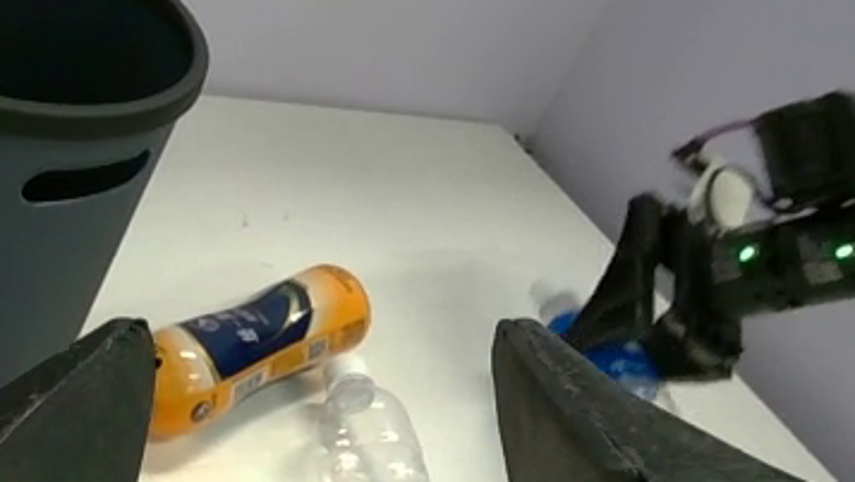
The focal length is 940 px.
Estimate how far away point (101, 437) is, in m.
0.120
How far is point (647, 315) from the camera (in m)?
0.612
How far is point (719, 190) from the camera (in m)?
0.641
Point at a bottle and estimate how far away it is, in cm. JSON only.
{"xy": [219, 356], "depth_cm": 53.8}
